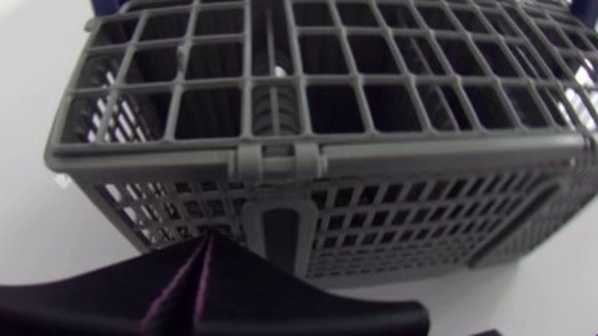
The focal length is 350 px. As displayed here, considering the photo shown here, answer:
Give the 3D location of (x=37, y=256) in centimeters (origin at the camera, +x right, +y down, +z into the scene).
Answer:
(-15.9, 5.9, 16.8)

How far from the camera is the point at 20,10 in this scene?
1.218ft

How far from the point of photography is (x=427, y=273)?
0.572 ft

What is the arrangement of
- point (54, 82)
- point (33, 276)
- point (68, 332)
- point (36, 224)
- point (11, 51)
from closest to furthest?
point (68, 332)
point (33, 276)
point (36, 224)
point (54, 82)
point (11, 51)

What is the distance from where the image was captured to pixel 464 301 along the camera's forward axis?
16.8 centimetres

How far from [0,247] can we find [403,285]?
254 mm

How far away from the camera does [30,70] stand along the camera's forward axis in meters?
0.277

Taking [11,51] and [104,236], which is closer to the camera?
[104,236]

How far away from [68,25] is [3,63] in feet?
0.312

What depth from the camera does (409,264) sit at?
160mm

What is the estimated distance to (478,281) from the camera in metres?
0.174

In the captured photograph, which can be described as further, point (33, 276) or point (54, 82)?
point (54, 82)

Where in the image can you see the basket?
[352, 114]

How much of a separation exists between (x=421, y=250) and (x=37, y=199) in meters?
0.239

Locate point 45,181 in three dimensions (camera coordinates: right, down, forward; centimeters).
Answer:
(-17.8, 1.2, 20.1)

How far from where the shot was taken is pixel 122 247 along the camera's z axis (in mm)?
178

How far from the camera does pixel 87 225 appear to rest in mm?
184

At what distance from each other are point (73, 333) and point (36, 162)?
0.247 metres
